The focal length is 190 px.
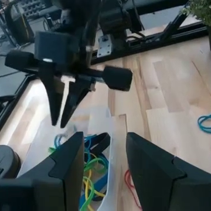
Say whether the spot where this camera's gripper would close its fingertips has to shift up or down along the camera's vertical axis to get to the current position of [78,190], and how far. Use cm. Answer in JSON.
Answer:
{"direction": "down", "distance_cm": 1.8}

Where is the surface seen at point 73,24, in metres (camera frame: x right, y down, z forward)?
(-0.045, -0.112, 0.260)

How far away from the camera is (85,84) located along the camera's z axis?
26.4 centimetres

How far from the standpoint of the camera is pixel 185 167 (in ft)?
0.223

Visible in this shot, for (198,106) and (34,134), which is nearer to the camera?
(198,106)

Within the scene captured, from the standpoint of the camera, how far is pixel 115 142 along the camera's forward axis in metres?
0.379

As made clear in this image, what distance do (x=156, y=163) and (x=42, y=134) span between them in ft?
1.406

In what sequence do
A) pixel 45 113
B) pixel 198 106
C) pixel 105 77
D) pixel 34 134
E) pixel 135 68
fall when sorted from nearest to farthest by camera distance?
1. pixel 105 77
2. pixel 198 106
3. pixel 34 134
4. pixel 45 113
5. pixel 135 68

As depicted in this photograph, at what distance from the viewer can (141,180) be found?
3.33 inches

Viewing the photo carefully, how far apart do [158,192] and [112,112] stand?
37.8 centimetres

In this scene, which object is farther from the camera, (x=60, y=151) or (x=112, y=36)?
(x=112, y=36)

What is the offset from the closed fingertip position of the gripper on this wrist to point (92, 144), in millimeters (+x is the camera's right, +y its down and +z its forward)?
(-25, 53, 247)

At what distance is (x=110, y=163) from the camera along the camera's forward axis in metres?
0.329

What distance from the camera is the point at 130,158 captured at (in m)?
0.097

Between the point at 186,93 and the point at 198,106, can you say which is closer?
the point at 198,106

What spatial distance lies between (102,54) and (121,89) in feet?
1.372

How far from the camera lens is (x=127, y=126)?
15.90 inches

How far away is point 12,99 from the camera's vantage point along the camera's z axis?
0.599 meters

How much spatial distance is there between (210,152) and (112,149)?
0.162 meters

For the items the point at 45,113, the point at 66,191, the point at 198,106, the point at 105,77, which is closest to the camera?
the point at 66,191

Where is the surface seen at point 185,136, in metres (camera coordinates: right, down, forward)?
(0.140, 0.055, 0.349)

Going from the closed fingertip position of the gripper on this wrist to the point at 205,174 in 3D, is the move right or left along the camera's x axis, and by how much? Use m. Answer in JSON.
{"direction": "right", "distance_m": 0.032}

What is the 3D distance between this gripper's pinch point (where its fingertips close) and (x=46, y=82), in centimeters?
18.5

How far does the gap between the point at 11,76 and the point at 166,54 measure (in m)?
3.164

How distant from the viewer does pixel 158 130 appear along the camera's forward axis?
14.70 inches

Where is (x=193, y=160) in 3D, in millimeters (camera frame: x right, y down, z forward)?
(138, 87, 311)

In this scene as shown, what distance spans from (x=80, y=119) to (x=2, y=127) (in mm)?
246
